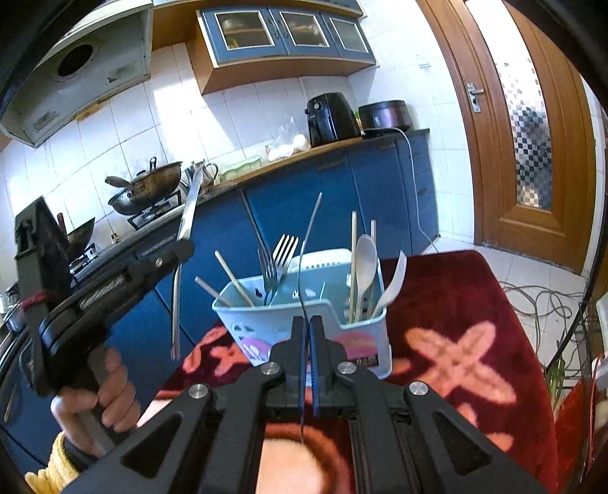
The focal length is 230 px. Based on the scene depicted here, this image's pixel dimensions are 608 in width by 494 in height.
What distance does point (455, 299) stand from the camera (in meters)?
0.315

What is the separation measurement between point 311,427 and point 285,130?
1145 millimetres

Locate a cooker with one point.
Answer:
(384, 113)

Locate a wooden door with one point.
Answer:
[532,151]

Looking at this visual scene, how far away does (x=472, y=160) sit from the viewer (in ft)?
3.328

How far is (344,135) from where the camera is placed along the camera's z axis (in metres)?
1.032

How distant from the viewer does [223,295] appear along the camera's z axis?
28.4 centimetres

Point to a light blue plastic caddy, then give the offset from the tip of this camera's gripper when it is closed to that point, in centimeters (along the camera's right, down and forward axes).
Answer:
(262, 323), offset (-4.5, 2.6, 10.7)

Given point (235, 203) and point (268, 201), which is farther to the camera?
point (268, 201)

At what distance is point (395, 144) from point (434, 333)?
106.8 centimetres

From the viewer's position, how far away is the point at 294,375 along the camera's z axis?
0.081 meters

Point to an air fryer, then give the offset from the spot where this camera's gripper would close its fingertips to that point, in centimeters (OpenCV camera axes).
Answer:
[330, 113], offset (12.7, -77.6, 84.4)

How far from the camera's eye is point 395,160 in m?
1.043

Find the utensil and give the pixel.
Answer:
[189, 201]

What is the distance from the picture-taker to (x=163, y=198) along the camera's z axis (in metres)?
0.744

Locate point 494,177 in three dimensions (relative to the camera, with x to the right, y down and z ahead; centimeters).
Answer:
(110.6, -50.2, 94.8)

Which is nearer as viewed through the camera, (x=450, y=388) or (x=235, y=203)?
(x=450, y=388)

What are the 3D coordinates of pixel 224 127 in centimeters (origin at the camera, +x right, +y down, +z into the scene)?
(-41.7, -71.5, 101.6)

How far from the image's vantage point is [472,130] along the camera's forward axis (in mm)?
909

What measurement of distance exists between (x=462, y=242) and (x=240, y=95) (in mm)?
1673

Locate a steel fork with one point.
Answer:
[310,227]

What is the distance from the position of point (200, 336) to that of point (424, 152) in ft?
4.991
